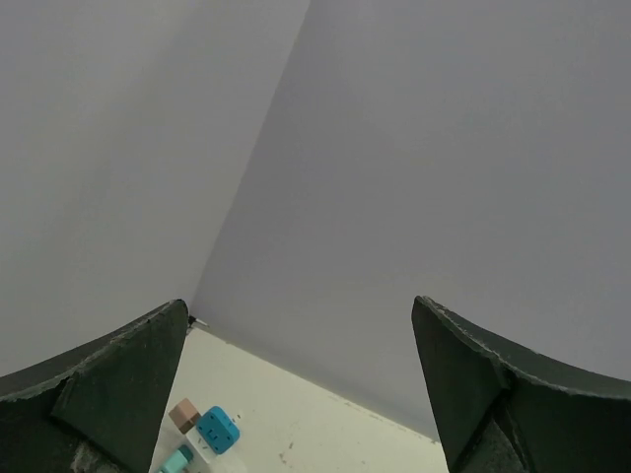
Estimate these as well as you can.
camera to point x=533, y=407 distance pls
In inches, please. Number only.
2.6
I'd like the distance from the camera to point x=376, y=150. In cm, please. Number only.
80.9
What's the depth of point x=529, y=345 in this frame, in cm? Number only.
88.4
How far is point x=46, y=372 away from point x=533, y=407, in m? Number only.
0.098
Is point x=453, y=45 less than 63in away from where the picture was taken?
yep
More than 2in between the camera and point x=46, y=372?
yep
